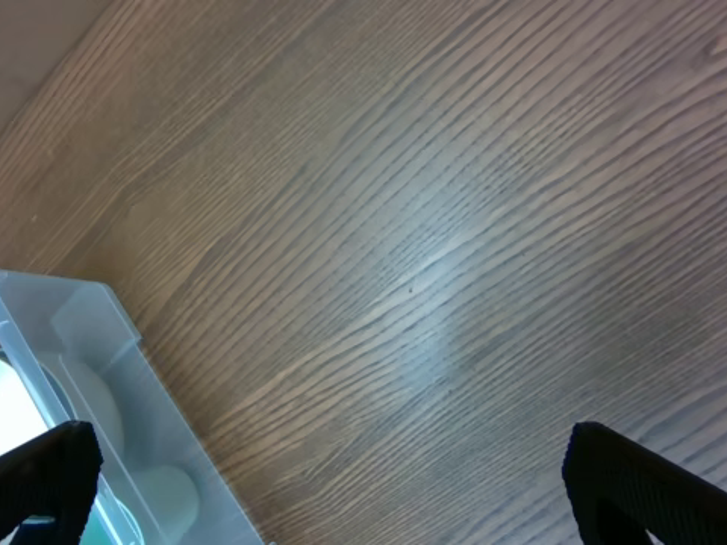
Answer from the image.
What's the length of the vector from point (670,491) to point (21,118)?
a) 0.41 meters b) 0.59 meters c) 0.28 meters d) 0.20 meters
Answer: b
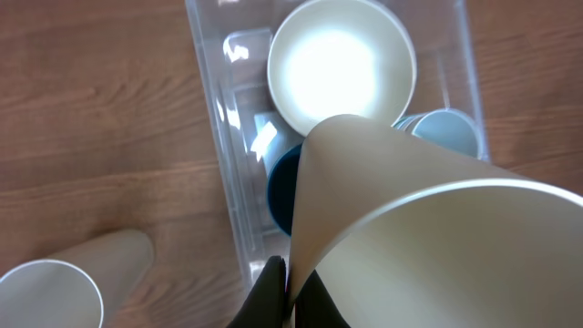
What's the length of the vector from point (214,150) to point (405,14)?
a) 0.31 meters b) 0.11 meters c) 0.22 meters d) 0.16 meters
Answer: a
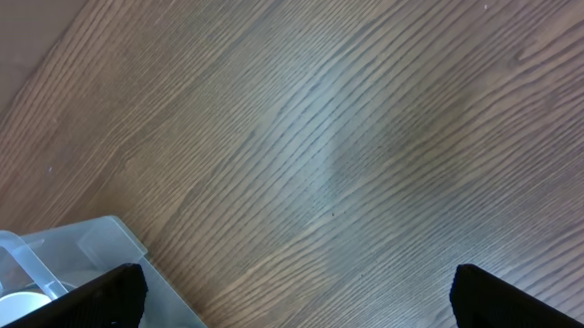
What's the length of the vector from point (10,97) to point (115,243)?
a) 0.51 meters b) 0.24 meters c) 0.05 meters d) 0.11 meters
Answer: b
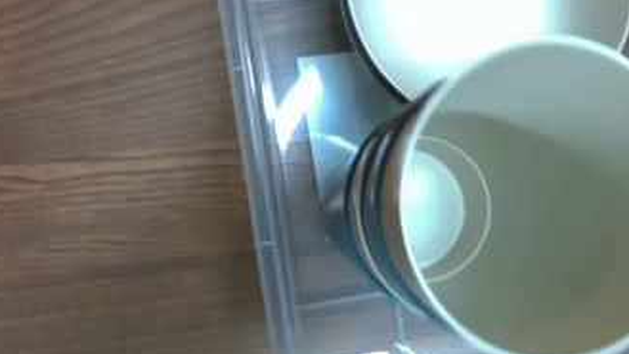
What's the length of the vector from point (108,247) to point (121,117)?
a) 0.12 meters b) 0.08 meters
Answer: b
